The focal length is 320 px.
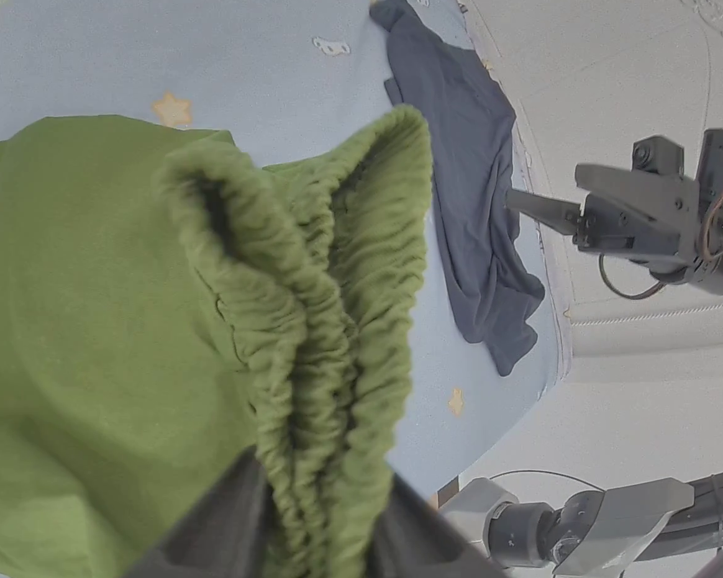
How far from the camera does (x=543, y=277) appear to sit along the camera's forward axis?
65.6 centimetres

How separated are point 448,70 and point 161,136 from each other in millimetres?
531

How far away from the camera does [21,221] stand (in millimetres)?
128

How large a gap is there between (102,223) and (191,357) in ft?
0.344

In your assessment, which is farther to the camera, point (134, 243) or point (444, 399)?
point (444, 399)

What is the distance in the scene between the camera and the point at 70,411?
0.429 feet

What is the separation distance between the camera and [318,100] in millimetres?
322

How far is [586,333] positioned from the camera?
2.153ft

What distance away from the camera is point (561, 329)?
0.659 metres

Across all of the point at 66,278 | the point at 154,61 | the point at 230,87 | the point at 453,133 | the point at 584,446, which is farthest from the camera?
the point at 584,446

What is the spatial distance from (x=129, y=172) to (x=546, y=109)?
83.7cm

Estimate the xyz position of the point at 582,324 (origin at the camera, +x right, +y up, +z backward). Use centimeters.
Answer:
(50.3, -8.0, -66.1)

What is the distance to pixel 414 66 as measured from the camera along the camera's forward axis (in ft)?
1.454

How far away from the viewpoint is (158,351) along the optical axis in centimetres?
17.0

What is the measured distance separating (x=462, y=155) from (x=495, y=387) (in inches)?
14.53

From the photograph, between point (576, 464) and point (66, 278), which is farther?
point (576, 464)

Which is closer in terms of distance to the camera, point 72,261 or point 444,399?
point 72,261

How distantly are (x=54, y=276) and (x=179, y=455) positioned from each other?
0.134m

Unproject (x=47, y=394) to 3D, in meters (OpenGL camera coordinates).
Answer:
(-0.176, -0.063, -0.125)

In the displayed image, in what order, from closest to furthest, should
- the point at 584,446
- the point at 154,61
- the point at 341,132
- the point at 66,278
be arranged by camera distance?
the point at 66,278 < the point at 154,61 < the point at 341,132 < the point at 584,446

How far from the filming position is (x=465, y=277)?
16.27 inches

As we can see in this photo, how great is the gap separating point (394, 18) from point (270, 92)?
1.048 ft

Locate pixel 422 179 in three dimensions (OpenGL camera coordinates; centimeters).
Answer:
(1.8, 3.2, -9.1)
